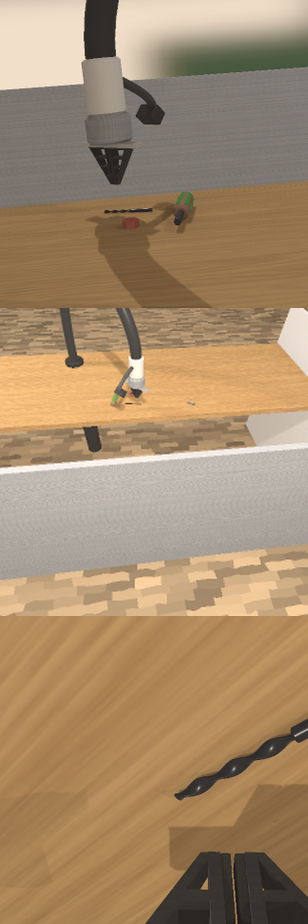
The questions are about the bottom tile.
Input: Determine if the drill bit at <304, 729> is positioned left of the end effector. Answer yes or no.
Output: No
Input: Along the tool's pointing axis, how far past the tip is the drill bit at <304, 729>?
Output: 1.5 in
